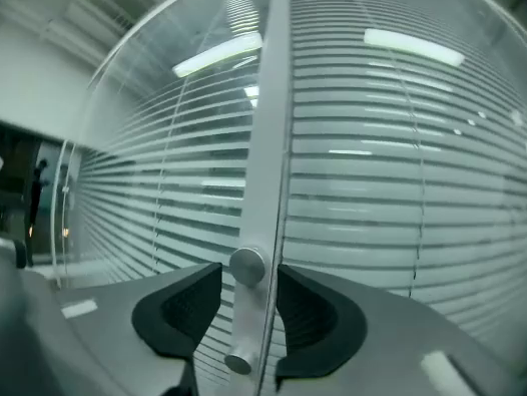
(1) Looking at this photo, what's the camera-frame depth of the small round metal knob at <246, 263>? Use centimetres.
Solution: approximately 11 centimetres
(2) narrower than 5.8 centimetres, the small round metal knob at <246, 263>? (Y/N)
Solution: Y
